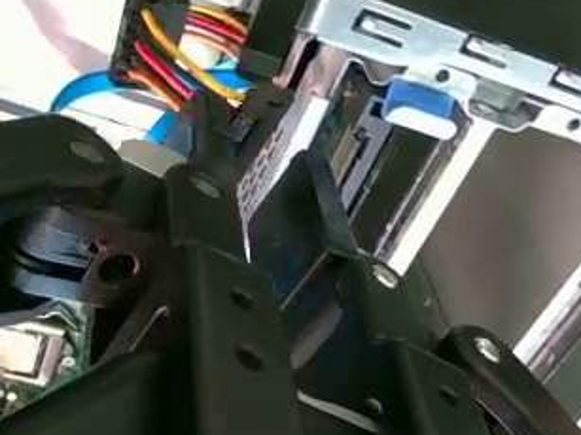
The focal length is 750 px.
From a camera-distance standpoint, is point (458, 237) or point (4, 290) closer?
point (4, 290)

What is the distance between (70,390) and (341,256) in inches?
2.80

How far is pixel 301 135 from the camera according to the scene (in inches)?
7.70

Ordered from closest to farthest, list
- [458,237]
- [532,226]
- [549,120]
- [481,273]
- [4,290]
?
[4,290] < [549,120] < [532,226] < [481,273] < [458,237]

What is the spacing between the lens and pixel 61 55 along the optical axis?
0.327m

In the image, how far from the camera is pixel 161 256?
0.363 feet

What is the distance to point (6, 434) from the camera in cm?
7.1

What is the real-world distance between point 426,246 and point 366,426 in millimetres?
242

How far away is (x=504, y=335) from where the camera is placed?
26.4 centimetres

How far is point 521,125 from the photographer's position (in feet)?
0.616

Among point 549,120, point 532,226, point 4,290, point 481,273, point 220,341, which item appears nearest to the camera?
point 220,341

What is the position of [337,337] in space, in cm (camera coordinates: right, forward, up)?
(0.8, 12.8, -2.0)

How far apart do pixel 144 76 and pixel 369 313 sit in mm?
86

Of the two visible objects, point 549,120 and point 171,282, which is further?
point 549,120

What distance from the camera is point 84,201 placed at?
0.362ft

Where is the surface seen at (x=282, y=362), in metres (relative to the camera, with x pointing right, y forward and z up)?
(-0.001, 0.090, -0.017)

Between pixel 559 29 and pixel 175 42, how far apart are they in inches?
3.22

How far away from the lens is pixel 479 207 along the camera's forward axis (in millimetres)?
302

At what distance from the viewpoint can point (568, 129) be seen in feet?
0.618

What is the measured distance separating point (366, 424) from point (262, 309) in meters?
0.021

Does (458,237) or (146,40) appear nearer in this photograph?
(146,40)

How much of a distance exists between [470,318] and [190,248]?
0.203m

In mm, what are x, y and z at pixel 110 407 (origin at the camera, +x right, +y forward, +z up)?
(-20, 80, -21)
